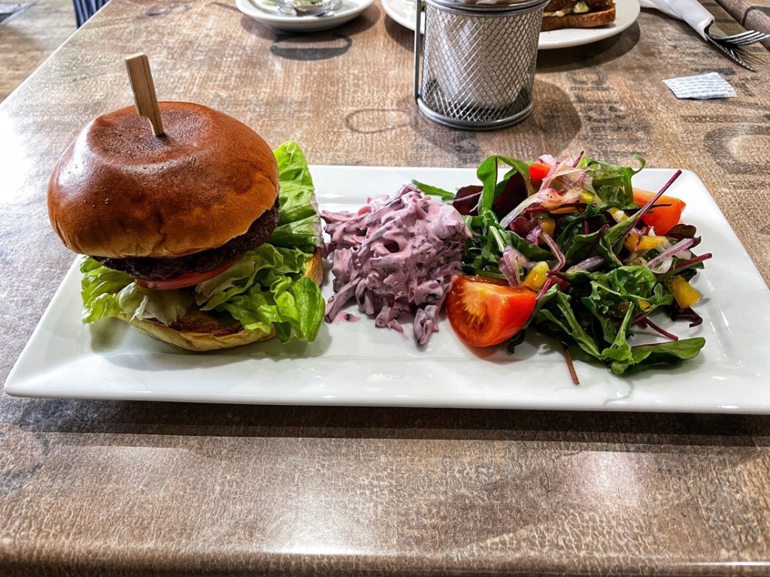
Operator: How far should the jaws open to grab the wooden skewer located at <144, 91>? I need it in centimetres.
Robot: 0.9 centimetres
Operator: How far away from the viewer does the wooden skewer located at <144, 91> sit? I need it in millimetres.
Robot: 381 millimetres
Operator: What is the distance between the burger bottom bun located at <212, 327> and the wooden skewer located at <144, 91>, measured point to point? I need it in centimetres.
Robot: 11.1 centimetres
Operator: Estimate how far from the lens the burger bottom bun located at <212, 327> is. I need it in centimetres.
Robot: 40.3 centimetres
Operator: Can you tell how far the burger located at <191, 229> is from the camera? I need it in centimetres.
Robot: 37.9 centimetres
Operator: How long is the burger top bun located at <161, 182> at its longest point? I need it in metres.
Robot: 0.103 metres
